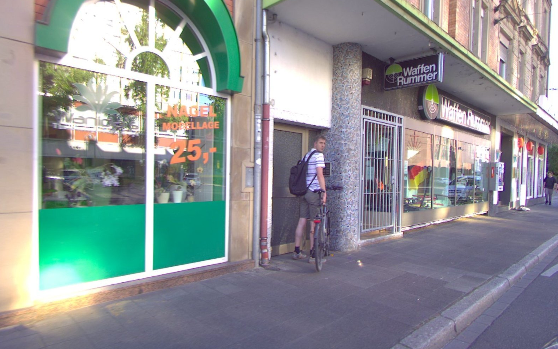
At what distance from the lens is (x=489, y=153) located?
13.3 m

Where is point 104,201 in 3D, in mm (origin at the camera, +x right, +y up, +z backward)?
(-1974, -291, -3872)

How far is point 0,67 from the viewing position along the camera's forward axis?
289cm

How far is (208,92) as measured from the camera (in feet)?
15.2

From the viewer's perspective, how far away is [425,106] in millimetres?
8639

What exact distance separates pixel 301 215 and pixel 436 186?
24.0ft

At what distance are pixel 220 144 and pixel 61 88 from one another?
6.19m

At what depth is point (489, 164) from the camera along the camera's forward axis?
13144 millimetres

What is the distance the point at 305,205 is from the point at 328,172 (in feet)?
3.84

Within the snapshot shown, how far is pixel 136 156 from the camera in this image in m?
7.50

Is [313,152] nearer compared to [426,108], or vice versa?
[313,152]

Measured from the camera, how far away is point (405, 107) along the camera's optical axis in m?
8.07

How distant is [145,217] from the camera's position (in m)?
3.99

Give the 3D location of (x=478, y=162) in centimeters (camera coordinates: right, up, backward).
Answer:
(674, 38, -1216)

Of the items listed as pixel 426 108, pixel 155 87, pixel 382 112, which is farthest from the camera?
pixel 426 108

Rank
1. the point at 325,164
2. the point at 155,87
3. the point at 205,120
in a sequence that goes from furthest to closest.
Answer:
1. the point at 325,164
2. the point at 205,120
3. the point at 155,87

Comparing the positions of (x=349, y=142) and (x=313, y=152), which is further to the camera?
(x=349, y=142)

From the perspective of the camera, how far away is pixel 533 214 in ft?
44.7

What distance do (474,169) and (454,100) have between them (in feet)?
16.7

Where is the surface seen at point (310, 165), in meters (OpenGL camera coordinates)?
(0.49, 0.14, -5.63)

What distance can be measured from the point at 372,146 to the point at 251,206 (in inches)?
173

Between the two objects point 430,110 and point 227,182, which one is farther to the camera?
point 430,110

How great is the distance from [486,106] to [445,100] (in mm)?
4011
